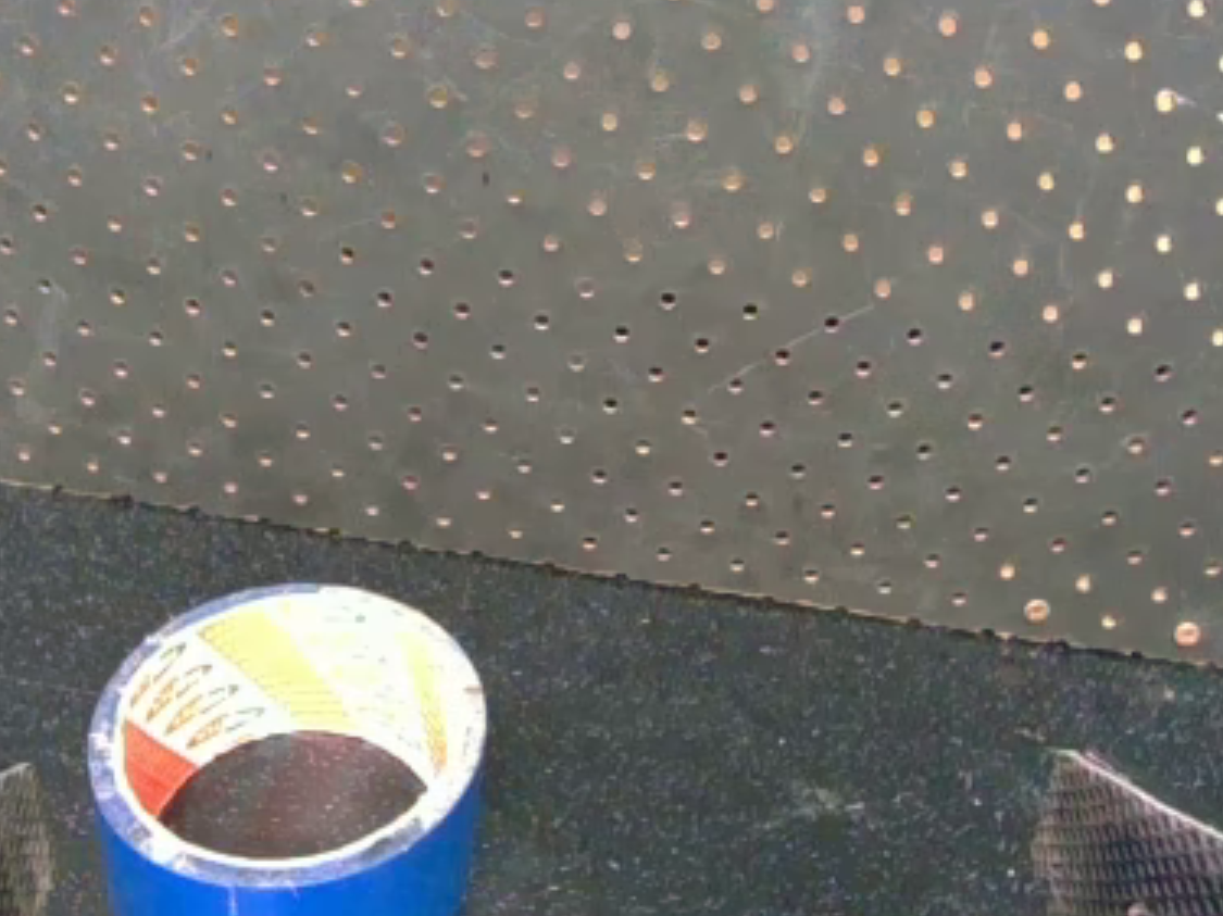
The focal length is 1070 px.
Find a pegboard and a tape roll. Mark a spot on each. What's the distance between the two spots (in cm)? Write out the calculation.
Pegboard: pixel (918, 239), depth ≈ 31.9 cm
Tape roll: pixel (295, 709), depth ≈ 29.7 cm
Gap across the image ≈ 22.6 cm
Depth gap = 31.9 − 29.7 = 2.2 cm
Total distance = √(gap across the image² + depth gap²) = √(22.6² + 2.2²) = 22.7 cm
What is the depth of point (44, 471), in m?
0.39
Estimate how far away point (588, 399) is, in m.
0.35
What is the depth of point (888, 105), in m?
0.30
